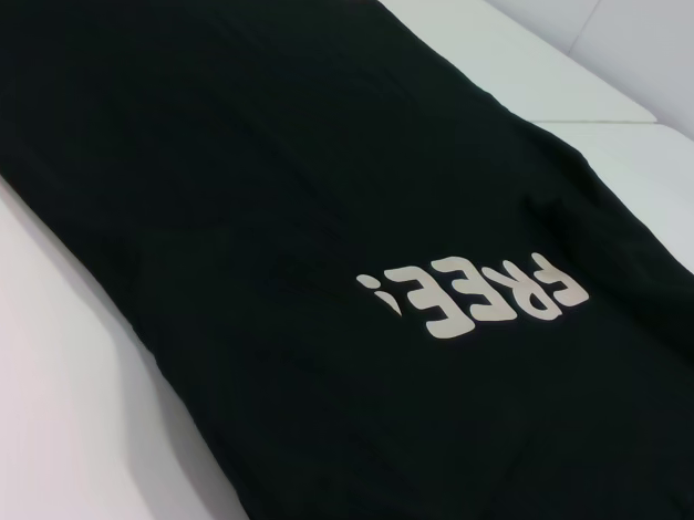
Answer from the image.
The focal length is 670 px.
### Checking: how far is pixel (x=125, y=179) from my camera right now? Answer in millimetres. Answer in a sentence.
The range from the camera to pixel (x=125, y=179) is 348 mm.

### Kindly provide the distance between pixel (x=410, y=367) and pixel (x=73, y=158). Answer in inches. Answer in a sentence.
The straight-line distance between pixel (x=410, y=367) and pixel (x=73, y=158) is 7.9 in.

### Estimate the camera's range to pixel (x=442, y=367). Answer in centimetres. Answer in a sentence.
From the viewpoint of this photo, pixel (x=442, y=367) is 32.7 cm away.

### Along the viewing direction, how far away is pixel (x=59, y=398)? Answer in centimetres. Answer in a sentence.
The range from the camera to pixel (x=59, y=398) is 23.8 cm.

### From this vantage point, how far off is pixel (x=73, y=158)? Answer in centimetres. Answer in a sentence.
Pixel (x=73, y=158) sits 34.7 cm from the camera.

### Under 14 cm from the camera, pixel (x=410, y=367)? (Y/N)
N

